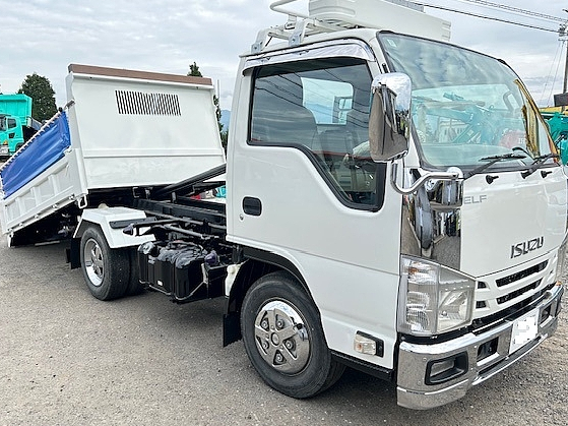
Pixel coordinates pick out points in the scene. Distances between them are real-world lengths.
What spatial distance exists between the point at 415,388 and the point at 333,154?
54.7 inches

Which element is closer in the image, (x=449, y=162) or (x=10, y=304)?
(x=449, y=162)

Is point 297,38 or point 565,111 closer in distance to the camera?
point 297,38

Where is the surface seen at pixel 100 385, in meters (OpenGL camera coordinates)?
(-1.34, -1.26, -3.66)

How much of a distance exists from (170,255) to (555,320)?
306cm

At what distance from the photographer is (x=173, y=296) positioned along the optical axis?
14.4 feet

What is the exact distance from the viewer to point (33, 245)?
27.5 ft

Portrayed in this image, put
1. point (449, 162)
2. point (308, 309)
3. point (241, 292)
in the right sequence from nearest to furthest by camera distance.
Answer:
point (449, 162) < point (308, 309) < point (241, 292)

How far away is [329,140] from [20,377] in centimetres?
291

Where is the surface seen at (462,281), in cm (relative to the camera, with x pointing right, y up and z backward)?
(93, -36, -265)

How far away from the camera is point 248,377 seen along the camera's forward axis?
3.76 metres

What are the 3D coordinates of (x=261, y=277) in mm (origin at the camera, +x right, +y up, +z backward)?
(-164, -468, -3694)

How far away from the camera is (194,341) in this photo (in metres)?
4.45

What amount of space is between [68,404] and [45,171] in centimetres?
377

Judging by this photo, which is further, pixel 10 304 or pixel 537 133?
pixel 10 304

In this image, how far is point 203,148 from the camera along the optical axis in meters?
6.70

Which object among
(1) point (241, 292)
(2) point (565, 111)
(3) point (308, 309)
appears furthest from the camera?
(2) point (565, 111)

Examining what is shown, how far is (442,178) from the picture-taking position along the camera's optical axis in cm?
245

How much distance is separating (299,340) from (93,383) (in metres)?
1.61

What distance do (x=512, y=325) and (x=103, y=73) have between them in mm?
4937

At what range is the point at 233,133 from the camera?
12.0ft

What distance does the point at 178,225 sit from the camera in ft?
17.1

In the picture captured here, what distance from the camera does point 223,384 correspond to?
12.0 ft
